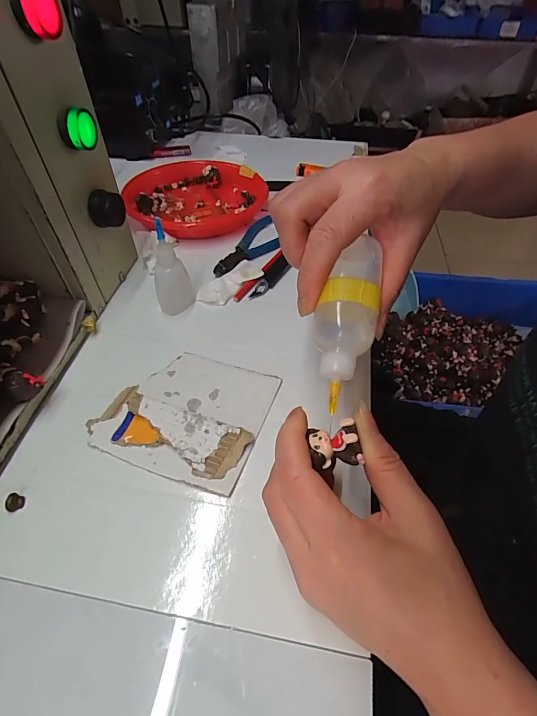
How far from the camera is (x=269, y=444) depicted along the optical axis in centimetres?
27.5

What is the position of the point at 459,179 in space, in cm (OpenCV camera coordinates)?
(12.9, -12.1, 25.3)

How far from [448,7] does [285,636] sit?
238.4cm

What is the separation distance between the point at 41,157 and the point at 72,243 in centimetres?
6.4

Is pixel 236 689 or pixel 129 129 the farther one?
pixel 129 129

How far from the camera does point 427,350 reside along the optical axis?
770 mm

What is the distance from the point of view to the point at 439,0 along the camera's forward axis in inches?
65.80

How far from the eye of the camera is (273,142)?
0.647 metres

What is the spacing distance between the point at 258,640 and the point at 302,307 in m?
0.188

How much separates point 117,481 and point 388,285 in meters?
0.221

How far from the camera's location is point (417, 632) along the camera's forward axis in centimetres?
16.0

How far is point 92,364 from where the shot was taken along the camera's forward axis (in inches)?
12.65

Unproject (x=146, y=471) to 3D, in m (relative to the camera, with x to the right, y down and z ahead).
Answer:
(-0.085, 0.079, 0.261)

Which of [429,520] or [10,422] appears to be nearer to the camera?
[429,520]

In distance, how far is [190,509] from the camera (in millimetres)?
245

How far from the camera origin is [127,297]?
38.0 cm

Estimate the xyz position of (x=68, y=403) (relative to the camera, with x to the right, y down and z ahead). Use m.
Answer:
(-0.159, 0.036, 0.298)

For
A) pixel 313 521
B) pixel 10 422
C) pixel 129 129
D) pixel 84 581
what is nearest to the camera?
pixel 313 521

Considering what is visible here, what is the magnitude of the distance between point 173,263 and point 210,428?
0.151 metres

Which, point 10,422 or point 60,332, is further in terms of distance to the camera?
point 60,332

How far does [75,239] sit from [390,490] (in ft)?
0.985

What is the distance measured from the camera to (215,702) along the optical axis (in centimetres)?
19.0

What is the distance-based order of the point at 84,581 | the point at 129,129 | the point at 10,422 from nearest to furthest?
the point at 84,581 < the point at 10,422 < the point at 129,129
